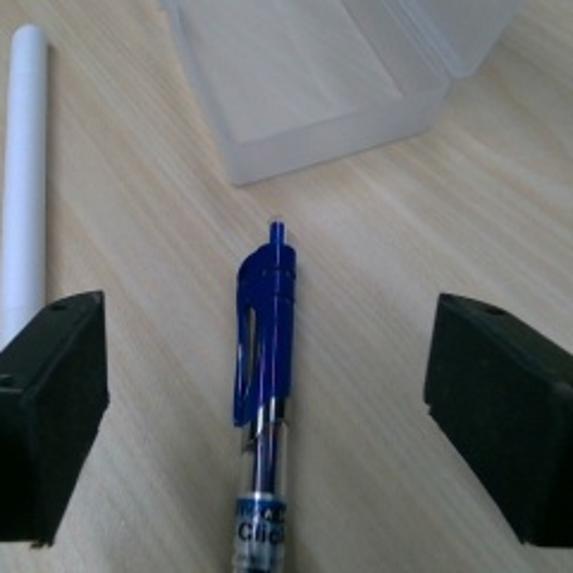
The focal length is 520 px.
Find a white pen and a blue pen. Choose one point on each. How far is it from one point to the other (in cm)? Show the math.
White pen: pixel (22, 247), depth ≈ 15.2 cm
Blue pen: pixel (263, 270), depth ≈ 14.2 cm
Difference in the image plane ≈ 7.0 cm
Depth difference = 15.2 - 14.2 = 1.0 cm
Straight-line distance = √(difference in the image plane² + depth difference²) = √(7.0² + 1.0²) = 7.1 cm
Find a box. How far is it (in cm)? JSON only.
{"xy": [321, 75], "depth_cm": 18.5}
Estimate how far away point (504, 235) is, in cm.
15.2
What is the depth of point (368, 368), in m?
0.137
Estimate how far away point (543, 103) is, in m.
0.173
